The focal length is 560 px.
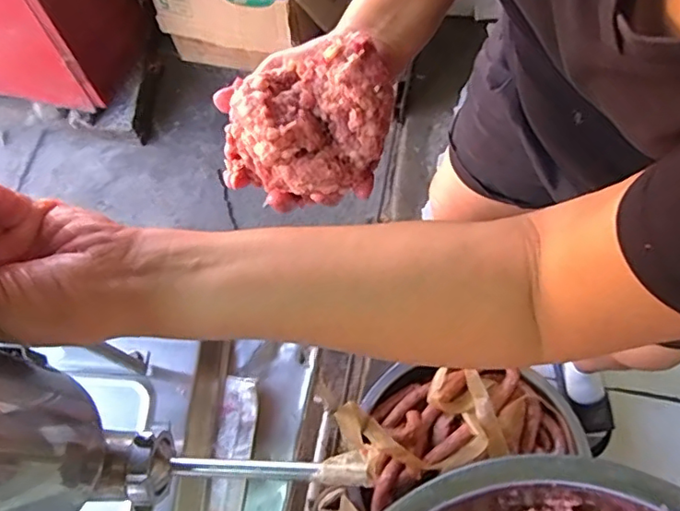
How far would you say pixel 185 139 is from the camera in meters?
1.493

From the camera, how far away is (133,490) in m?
0.467

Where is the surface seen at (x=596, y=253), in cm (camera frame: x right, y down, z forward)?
(11.6, -0.1, 25.2)

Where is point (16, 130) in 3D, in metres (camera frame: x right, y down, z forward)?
(-0.880, -0.339, 1.510)

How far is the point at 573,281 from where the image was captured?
0.866ft

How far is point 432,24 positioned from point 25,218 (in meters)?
0.313

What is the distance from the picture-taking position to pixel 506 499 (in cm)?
69.1

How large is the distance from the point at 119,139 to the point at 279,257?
1.355 metres

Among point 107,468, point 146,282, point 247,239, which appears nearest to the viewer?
point 146,282

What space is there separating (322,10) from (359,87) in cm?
104.0

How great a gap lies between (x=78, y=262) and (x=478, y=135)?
496 mm

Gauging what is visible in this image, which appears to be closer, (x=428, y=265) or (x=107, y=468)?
(x=428, y=265)

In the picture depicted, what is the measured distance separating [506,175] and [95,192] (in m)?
1.168

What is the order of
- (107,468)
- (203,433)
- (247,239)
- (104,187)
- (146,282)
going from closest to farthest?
(146,282) < (247,239) < (107,468) < (203,433) < (104,187)

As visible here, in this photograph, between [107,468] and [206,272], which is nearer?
[206,272]

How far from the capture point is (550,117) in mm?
416

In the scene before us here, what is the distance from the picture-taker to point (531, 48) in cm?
37.0

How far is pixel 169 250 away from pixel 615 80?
23.0 cm

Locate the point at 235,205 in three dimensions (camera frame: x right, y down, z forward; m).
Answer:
(-0.273, -0.131, 1.453)

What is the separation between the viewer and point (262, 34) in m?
1.265

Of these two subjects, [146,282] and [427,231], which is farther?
[427,231]

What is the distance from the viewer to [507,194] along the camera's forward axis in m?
0.692

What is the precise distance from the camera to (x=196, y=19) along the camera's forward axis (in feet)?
4.170
